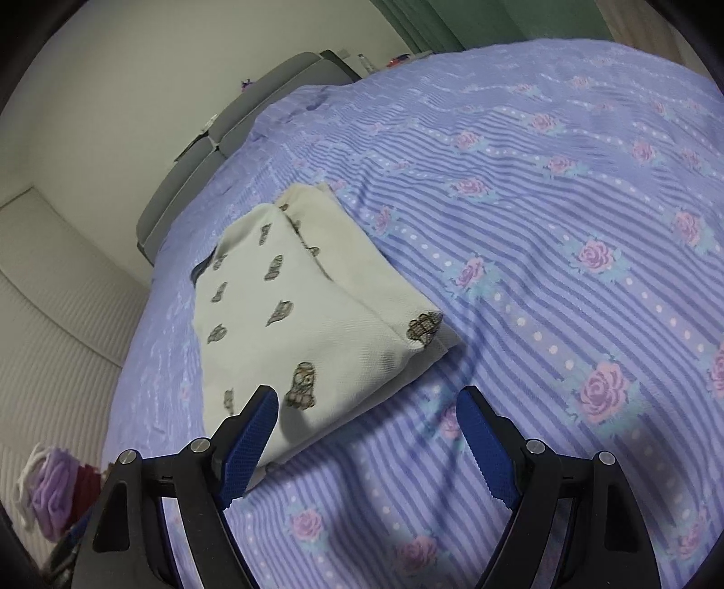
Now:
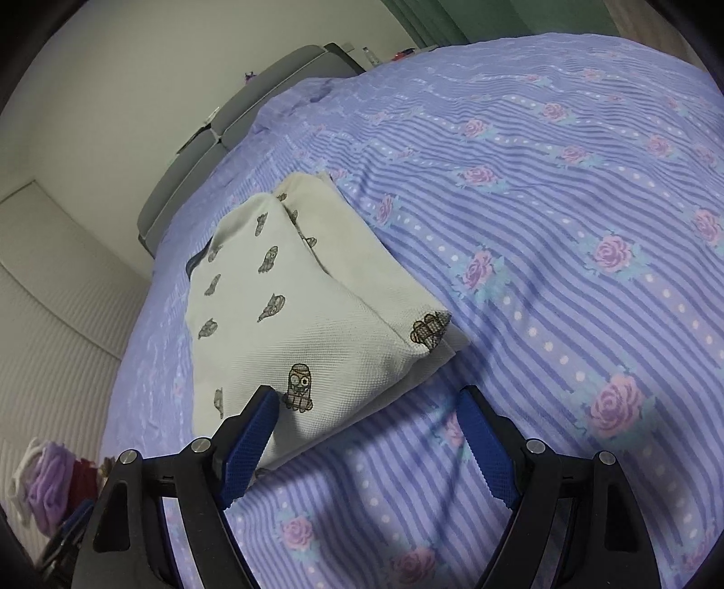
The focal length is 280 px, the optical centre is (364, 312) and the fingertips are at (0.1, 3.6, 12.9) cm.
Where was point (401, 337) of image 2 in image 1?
[399, 334]
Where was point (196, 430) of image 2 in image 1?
[203, 432]
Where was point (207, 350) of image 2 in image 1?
[214, 354]
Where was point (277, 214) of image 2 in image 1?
[280, 225]
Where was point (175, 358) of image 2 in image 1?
[180, 365]
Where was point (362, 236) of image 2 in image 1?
[362, 244]
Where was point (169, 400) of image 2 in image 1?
[176, 405]
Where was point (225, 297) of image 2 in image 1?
[231, 304]
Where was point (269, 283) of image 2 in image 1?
[275, 290]
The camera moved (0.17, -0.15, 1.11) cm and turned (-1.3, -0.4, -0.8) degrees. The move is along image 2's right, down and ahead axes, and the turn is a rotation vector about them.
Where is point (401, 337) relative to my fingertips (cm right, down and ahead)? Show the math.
Same point in image 1: (399, 334)
Lens distortion: small
Without the rotation = (399, 334) rotated by (1.3, 0.4, 0.8) degrees = (401, 328)
Parallax in y = 328 - 337 = -9 px, too small to triangulate
Depth by eye: about 10.0 cm
Right of the camera = (x - centre x) * depth / focal length = (401 - 364) * 10.0 / 280 = 1.3 cm
Down from the camera = (y - centre y) * depth / focal length = (337 - 312) * 10.0 / 280 = 0.9 cm
From the fingertips = (right, down, depth) - fingertips = (1.3, 0.9, 10.0) - (0.1, 3.6, 12.9) = (1.2, -2.7, -2.9) cm
Between the fingers? no
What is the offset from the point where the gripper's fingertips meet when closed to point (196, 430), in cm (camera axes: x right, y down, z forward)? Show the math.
Same point in image 1: (203, 432)
Lens distortion: too large to triangulate
Depth by eye: about 14.0 cm
Right of the camera: about -10.5 cm
Down from the camera: about 7.4 cm
From the fingertips = (right, down, depth) - fingertips = (-10.5, 7.4, 14.0) - (0.1, 3.6, 12.9) = (-10.6, 3.8, 1.1) cm
Between the fingers? no
